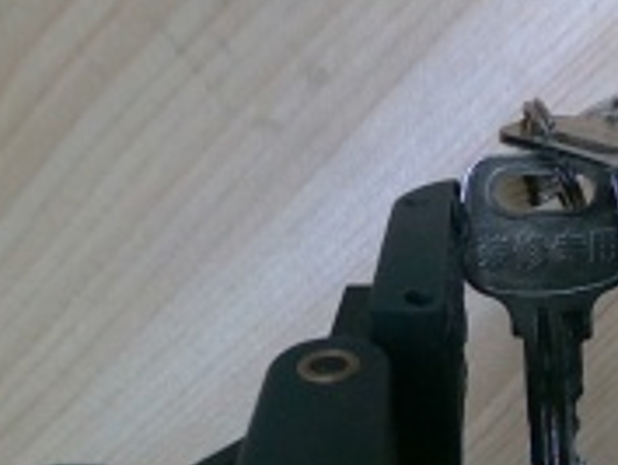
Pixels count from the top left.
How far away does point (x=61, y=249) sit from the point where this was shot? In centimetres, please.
The depth is 20.2 cm.
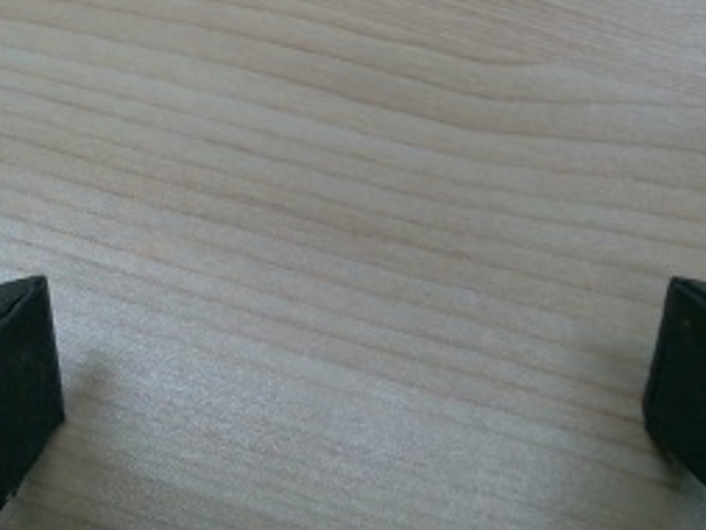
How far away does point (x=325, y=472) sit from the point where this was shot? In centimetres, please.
The depth is 9.1 cm.
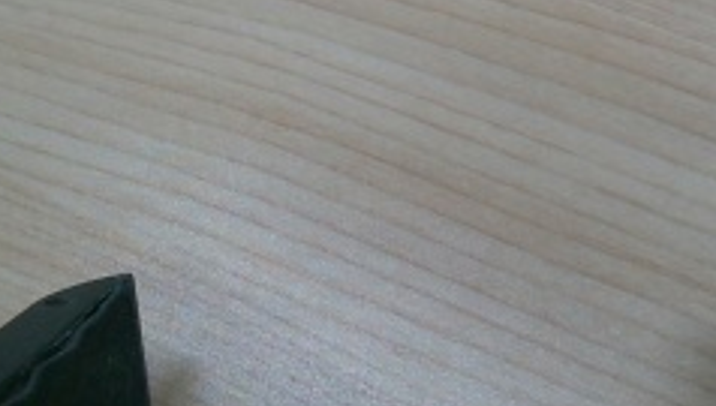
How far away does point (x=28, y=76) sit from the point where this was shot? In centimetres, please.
The depth is 13.2 cm.
